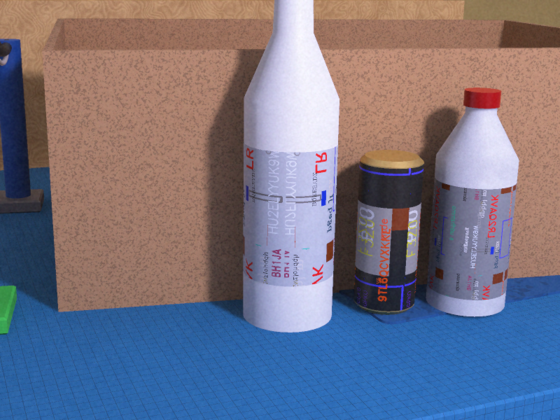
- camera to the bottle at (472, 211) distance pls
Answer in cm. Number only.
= 69.0
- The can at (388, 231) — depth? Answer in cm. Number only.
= 69.1
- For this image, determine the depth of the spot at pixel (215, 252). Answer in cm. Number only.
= 73.2
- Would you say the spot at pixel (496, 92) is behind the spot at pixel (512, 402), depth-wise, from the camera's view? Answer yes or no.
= Yes
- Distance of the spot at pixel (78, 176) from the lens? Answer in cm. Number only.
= 68.7
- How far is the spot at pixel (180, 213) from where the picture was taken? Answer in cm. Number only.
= 71.5
